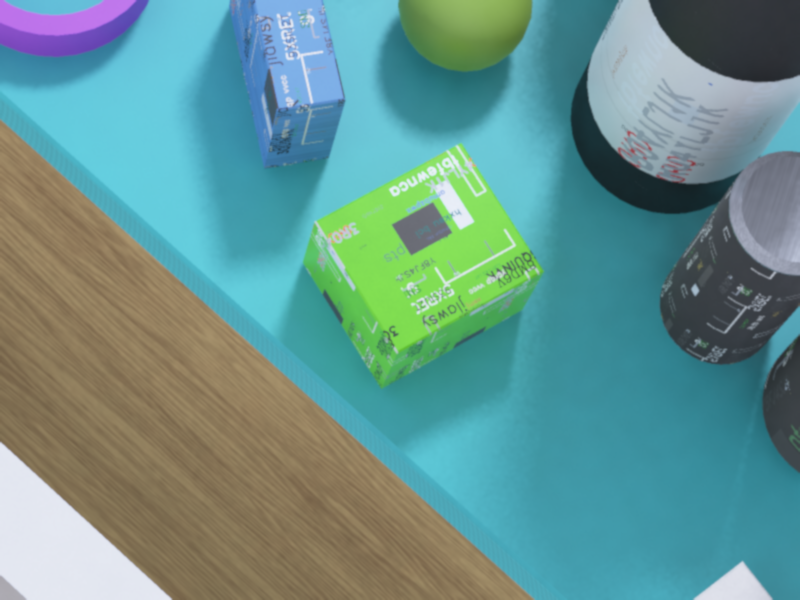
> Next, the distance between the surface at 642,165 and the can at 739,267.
10.0 centimetres
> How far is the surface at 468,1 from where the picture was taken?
115.3 centimetres
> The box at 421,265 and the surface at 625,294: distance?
11.4 centimetres
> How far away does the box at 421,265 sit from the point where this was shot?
111.2 centimetres
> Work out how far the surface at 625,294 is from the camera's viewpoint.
117.9 centimetres
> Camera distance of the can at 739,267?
106.7 centimetres
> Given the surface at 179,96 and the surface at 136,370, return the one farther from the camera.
The surface at 136,370
